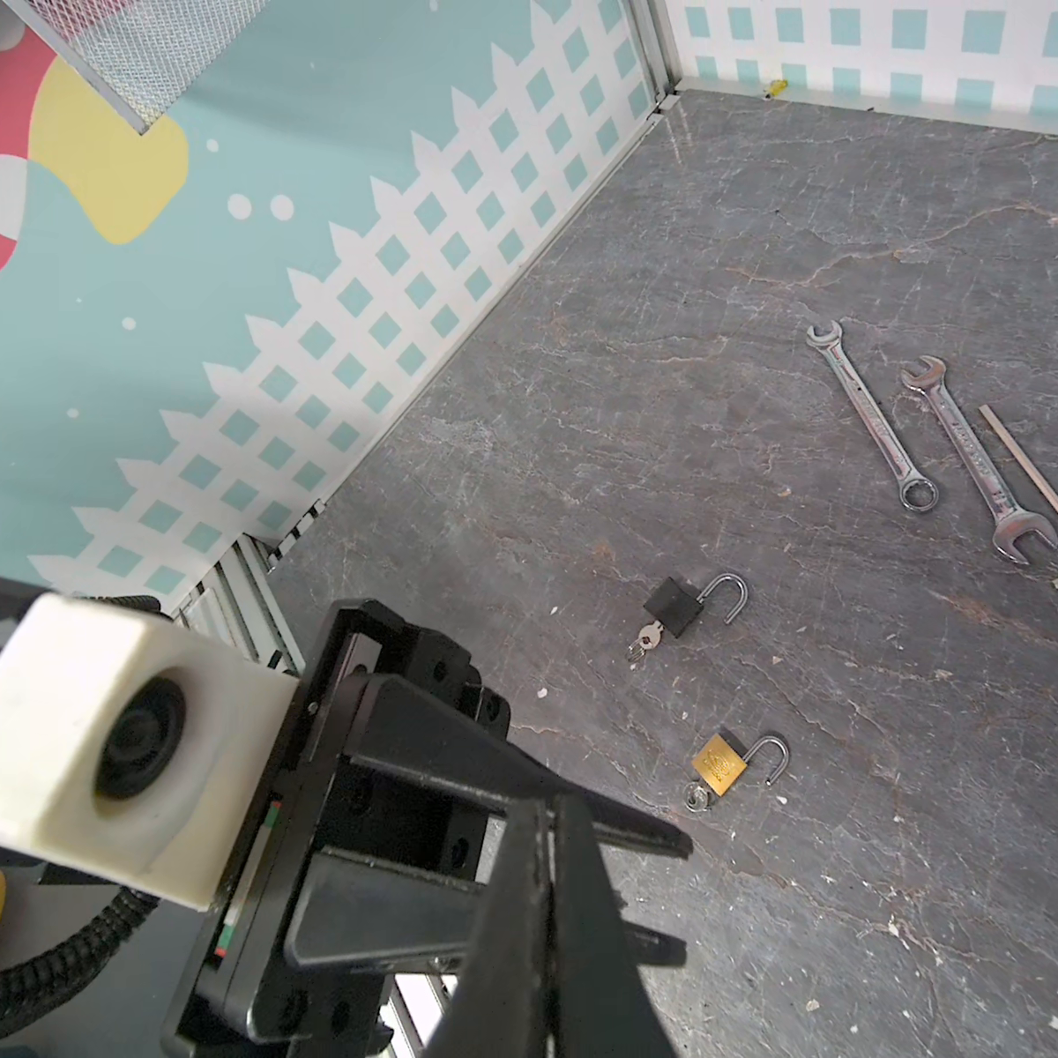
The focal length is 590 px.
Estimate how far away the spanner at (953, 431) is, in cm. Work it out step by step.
Actual size ≈ 12.1 cm
Edge pixels: (914, 372), (1022, 534)
Apparent size = √((1022 - 914)² + (534 - 372)²) = 195 px
Depth = focal length · actual size / apparent size = 590 · 12.1 / 195 = 36.6 cm
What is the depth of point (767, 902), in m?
0.327
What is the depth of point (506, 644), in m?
0.472
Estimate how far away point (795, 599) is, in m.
0.388
